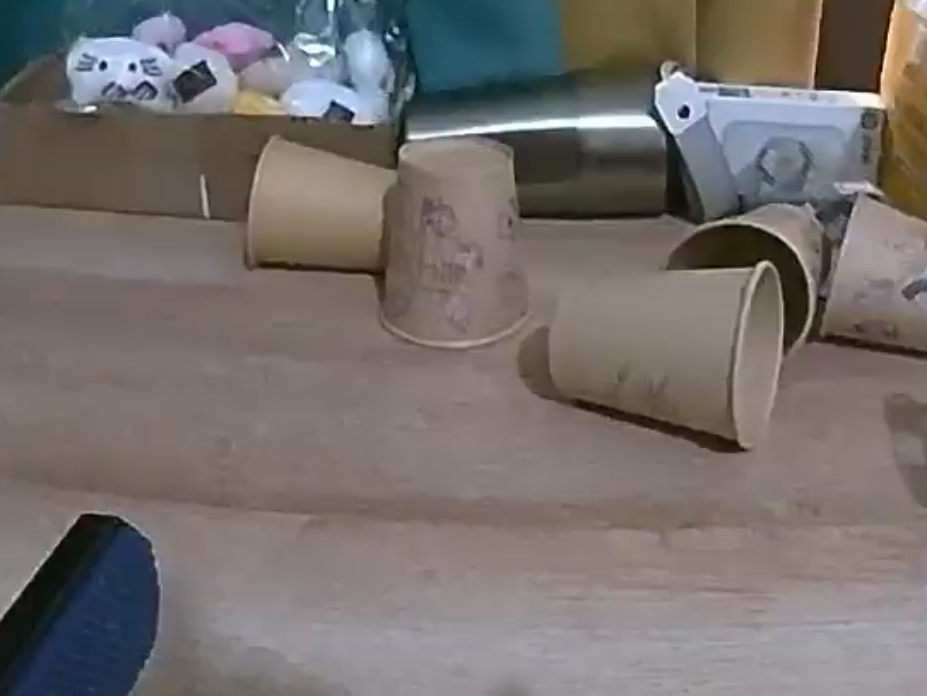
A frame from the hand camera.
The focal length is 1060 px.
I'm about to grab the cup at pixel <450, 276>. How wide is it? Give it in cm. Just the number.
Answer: 6.3
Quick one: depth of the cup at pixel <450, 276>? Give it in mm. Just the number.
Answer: 484
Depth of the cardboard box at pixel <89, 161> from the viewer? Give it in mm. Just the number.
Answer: 595
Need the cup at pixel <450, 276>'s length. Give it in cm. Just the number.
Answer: 9.7
